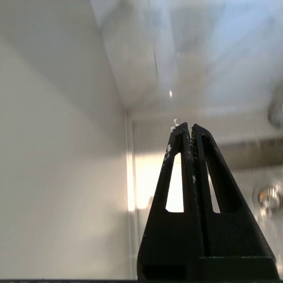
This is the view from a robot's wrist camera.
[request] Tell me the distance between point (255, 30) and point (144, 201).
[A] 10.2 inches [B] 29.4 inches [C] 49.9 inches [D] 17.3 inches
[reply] D
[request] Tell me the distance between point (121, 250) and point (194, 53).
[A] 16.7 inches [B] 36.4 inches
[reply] A
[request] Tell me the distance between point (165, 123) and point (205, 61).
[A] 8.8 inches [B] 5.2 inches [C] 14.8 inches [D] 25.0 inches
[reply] A
